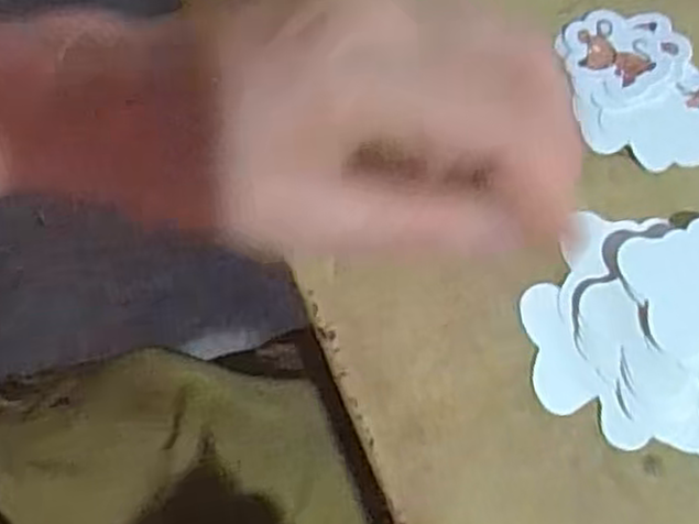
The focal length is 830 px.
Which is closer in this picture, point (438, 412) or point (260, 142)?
point (260, 142)

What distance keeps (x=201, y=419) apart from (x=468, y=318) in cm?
15.9

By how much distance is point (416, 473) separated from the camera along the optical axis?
0.265 m

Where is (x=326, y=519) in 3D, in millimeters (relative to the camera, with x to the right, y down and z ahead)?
(-10, 116, 383)

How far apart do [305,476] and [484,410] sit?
13.2 centimetres

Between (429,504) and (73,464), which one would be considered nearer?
(429,504)

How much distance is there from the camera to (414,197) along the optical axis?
0.211 m

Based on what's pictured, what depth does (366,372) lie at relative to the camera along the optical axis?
277mm

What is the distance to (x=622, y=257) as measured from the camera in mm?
277

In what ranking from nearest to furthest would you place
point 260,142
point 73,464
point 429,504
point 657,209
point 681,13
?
point 260,142 < point 429,504 < point 657,209 < point 681,13 < point 73,464

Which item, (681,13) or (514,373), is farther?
(681,13)

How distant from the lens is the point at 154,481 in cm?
38.1

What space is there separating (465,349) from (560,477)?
0.166ft

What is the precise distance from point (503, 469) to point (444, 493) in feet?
0.067

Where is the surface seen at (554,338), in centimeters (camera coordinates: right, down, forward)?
(6.9, 2.6, 27.5)

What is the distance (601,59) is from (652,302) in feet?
0.326

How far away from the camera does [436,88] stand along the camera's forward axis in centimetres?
19.7

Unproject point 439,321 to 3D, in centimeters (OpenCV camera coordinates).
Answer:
(3.1, 2.0, 28.1)

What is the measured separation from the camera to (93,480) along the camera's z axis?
37.9 centimetres

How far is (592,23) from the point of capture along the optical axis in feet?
1.036

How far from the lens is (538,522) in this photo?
0.256 metres

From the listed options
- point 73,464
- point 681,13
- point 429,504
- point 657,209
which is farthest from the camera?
point 73,464

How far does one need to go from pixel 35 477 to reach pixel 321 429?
0.126m
